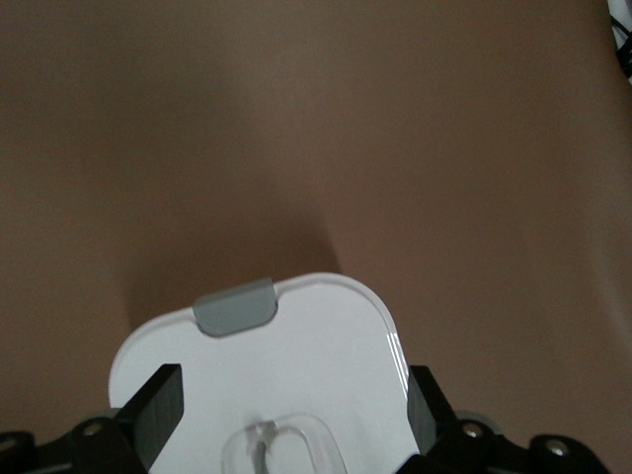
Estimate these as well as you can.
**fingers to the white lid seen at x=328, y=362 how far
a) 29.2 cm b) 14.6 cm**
b

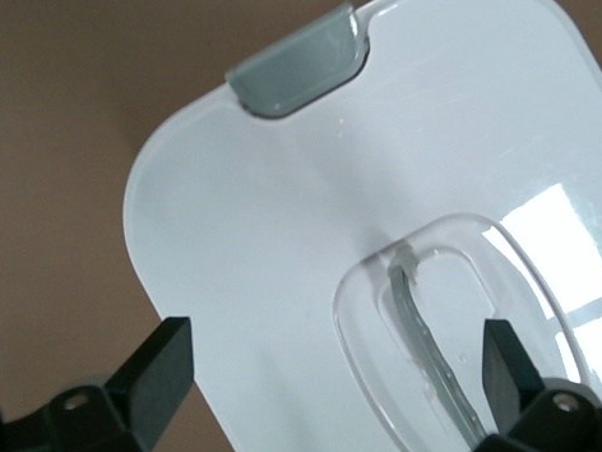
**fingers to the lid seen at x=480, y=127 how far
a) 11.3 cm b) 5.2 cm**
a

